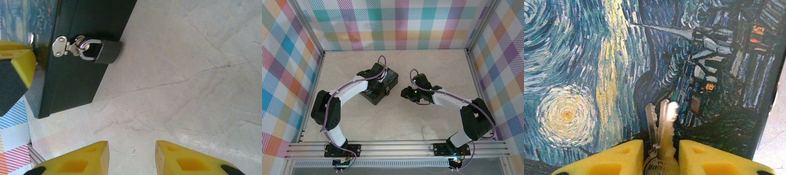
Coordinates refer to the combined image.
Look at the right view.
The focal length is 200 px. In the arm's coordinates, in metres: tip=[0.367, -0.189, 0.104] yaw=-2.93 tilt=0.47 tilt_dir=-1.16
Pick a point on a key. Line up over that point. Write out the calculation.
Key: at (668, 116)
Where the gripper would land: (662, 150)
Gap right in the image: about 0.003 m
Gap up in the image: about 0.016 m
Image right, in the arm's axes = (cos(yaw), sin(yaw)) = (cos(-2.93), sin(-2.93)) = (-0.978, -0.210)
Image up, in the arm's axes = (-sin(yaw), cos(yaw)) = (0.210, -0.978)
Move = gap right * image right + gap up * image up = 0.003 * (-0.978, -0.210) + 0.016 * (0.210, -0.978) = (0.000, -0.016) m
Target = tip + move = (0.367, -0.189) + (0.000, -0.016) = (0.367, -0.205) m
Distance to move = sqrt(0.000^2 + (-0.016)^2) = 0.016 m
Lined up to begin with (within 0.02 m)? 0.016 < 0.02, so yes
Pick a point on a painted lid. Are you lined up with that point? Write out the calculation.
Painted lid: at (576, 26)
Where the gripper would land: (662, 150)
Gap right in the image: about -0.042 m
Gap up in the image: about 0.059 m
Image right, in the arm's axes = (cos(yaw), sin(yaw)) = (cos(-2.93), sin(-2.93)) = (-0.978, -0.210)
Image up, in the arm's axes = (-sin(yaw), cos(yaw)) = (0.210, -0.978)
Move = gap right * image right + gap up * image up = -0.042 * (-0.978, -0.210) + 0.059 * (0.210, -0.978) = (0.053, -0.049) m
Target = tip + move = (0.367, -0.189) + (0.053, -0.049) = (0.420, -0.238) m
Distance to move = sqrt(0.053^2 + (-0.049)^2) = 0.072 m
Lined up (within 0.02 m)? 0.072 >= 0.02, so no
